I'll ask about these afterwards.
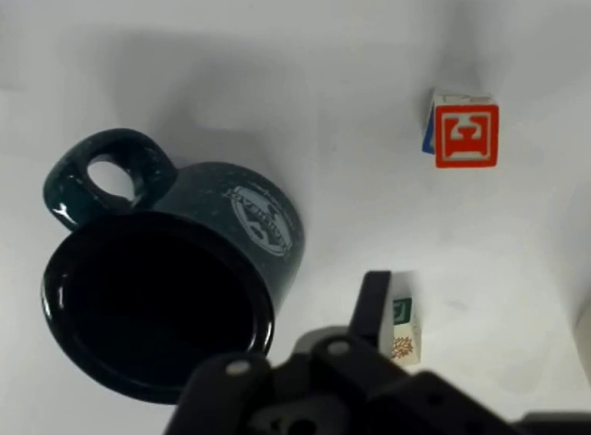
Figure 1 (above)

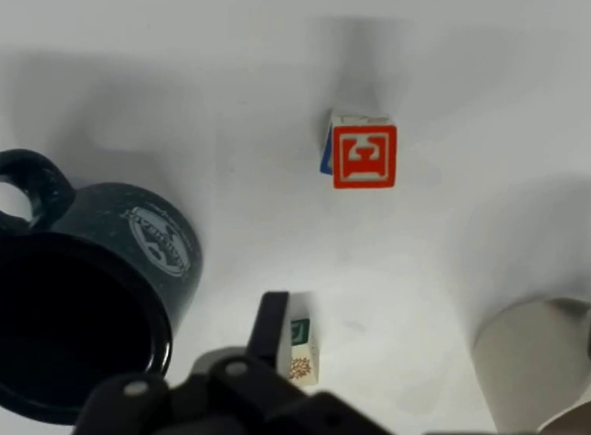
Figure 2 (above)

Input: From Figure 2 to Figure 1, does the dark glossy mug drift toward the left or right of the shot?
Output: right
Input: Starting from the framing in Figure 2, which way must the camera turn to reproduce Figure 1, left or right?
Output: left
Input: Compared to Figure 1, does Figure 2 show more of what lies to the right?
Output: yes
